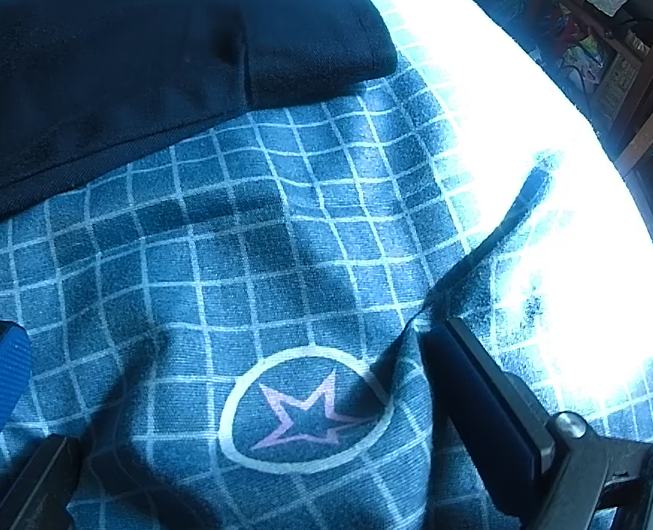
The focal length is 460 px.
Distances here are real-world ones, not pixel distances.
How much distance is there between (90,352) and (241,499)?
0.05 m

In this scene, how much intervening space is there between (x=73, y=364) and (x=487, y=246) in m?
0.11

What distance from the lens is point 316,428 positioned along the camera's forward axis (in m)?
0.10

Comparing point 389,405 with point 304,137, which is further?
point 304,137

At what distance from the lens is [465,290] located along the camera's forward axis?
11.4cm

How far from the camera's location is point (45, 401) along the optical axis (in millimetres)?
92

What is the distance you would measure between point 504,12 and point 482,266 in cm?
133.5

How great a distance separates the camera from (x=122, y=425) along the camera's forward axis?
0.09 meters

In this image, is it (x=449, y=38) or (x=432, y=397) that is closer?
(x=432, y=397)

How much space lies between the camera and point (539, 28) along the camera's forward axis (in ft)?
3.47

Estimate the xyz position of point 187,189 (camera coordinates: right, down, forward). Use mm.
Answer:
(-36, -20, 115)

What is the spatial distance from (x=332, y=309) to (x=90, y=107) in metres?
0.09

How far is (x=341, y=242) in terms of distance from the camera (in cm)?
11.6

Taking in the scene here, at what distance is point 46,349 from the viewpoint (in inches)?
3.80

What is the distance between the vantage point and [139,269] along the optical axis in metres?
0.11

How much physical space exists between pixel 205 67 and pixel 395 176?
6.9cm

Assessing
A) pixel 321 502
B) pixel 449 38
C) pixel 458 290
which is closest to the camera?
pixel 321 502

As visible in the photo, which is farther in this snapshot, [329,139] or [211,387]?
[329,139]

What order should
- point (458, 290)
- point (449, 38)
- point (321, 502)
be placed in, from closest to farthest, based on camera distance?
point (321, 502) < point (458, 290) < point (449, 38)

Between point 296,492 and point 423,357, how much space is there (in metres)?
0.04

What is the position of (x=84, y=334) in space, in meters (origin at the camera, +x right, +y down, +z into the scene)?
(-0.057, 0.018, 0.099)

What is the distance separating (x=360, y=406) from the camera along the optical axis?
100 millimetres

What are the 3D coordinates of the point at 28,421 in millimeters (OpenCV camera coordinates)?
(-68, 41, 89)
